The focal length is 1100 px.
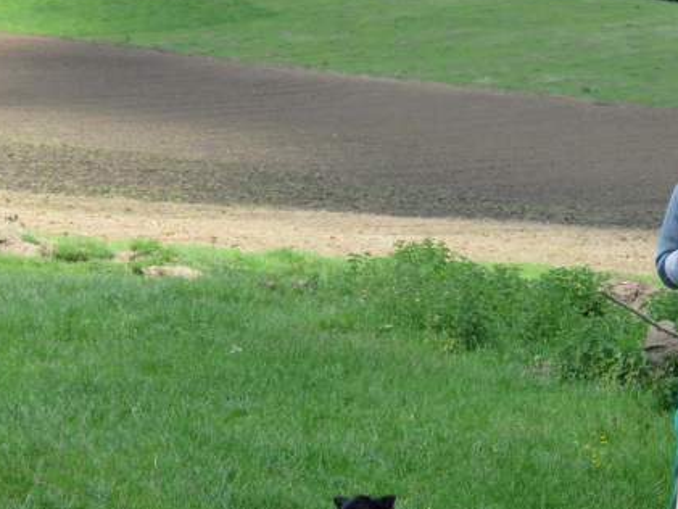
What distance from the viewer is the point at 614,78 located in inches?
1709

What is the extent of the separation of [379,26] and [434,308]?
44.5 meters

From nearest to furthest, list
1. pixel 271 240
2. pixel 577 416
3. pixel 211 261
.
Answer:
pixel 577 416
pixel 211 261
pixel 271 240

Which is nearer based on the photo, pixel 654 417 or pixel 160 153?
pixel 654 417

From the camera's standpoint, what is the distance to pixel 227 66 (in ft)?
143

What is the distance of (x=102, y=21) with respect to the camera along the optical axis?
51190 mm

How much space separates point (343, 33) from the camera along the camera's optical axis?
170 feet

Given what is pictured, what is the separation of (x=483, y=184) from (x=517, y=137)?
25.2 ft

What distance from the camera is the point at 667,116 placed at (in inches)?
1445

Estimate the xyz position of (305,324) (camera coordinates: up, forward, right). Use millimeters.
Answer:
(-643, 10110, -310)

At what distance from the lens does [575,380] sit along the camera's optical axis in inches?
355

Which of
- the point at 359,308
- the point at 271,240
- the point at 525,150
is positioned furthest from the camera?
the point at 525,150

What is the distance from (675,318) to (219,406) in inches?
164

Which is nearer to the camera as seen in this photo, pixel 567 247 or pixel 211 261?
pixel 211 261

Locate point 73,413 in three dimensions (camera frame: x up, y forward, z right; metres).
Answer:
(-0.97, 6.76, -1.62)

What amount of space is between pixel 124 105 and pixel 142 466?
29.8 meters

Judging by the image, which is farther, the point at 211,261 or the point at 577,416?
the point at 211,261

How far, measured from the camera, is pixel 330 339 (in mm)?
9497

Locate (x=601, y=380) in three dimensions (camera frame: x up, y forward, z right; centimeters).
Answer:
(-102, 888, 213)

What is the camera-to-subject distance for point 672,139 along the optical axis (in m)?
33.0

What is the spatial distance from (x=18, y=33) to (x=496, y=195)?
29973 mm

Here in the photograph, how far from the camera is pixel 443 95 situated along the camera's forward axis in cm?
3982

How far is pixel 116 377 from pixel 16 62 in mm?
35836
